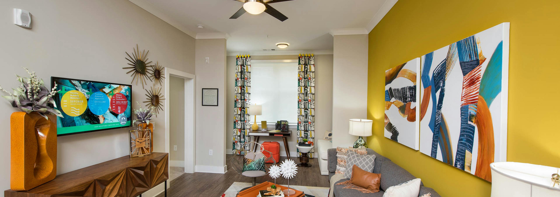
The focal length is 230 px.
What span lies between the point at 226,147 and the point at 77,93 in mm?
4283

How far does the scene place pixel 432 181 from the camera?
2.02 m

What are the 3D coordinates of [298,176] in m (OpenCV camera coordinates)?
(0.34, 1.44, 4.15)

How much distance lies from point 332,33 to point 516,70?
2958 millimetres

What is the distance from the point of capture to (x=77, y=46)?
85.5 inches

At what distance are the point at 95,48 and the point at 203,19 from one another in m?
1.60

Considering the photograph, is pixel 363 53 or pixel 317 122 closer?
pixel 363 53

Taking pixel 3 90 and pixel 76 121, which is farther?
pixel 76 121

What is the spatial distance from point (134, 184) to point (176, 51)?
2.19m

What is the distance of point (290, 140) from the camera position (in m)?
5.77

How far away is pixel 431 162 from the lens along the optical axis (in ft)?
6.73

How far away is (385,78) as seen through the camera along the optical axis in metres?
3.09

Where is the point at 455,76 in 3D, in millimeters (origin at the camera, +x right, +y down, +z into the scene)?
(1314, -166, 1689)

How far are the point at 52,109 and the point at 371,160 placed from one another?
310 centimetres

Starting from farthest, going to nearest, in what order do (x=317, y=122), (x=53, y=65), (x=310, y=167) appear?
(x=317, y=122)
(x=310, y=167)
(x=53, y=65)

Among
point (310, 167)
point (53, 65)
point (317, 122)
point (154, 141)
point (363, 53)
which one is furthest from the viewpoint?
point (317, 122)

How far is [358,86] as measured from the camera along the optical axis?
3.93 meters

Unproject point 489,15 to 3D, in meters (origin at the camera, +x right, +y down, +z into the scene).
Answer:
(1.35, -0.53, 1.45)

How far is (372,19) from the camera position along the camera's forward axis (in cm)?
350

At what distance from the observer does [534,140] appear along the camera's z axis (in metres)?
1.18

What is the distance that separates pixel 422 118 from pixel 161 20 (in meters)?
3.63

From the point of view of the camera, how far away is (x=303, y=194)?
2439 millimetres
